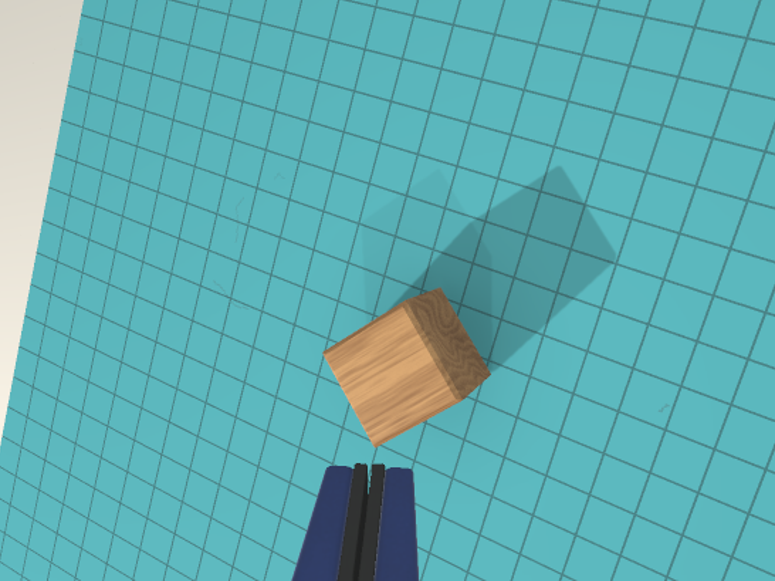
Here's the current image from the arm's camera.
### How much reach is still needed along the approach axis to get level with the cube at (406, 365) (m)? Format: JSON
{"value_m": 0.101}

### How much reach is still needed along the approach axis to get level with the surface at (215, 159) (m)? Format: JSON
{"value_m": 0.194}

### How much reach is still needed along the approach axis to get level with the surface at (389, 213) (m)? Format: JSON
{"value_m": 0.161}

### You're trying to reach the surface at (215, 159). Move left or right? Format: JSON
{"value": "left"}

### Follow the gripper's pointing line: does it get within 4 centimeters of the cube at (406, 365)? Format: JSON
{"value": false}

